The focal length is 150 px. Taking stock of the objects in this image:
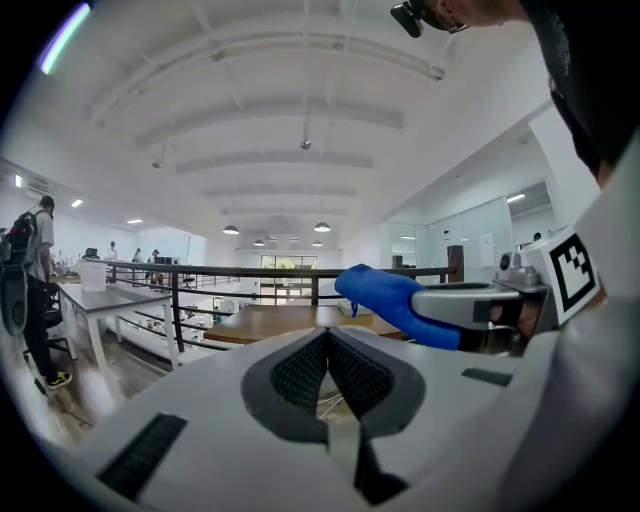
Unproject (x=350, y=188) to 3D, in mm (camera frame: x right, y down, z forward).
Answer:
(849, -2059, 4353)

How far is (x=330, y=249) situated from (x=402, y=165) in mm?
4235

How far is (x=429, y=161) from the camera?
1.641 meters

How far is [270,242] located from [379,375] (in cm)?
639.4

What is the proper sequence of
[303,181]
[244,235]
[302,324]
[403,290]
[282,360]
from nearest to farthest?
1. [282,360]
2. [403,290]
3. [302,324]
4. [303,181]
5. [244,235]

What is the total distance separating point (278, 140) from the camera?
2.650 m

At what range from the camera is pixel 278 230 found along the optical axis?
608.8 centimetres

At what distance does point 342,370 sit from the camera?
0.276 feet

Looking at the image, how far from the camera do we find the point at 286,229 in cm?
611.3

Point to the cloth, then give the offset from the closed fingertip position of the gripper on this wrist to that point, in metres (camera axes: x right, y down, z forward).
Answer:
(385, 297), offset (0.061, -0.008, 0.046)

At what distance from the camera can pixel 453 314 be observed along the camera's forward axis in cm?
10.5

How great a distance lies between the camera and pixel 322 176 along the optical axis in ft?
12.600

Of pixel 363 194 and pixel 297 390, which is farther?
pixel 363 194

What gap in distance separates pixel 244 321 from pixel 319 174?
12.975 ft

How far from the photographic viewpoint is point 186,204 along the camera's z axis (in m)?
3.893

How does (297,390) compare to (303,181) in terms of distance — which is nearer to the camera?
(297,390)

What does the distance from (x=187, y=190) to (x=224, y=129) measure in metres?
2.679

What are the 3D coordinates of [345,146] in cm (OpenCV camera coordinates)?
(50.0, -239.7, 287.5)
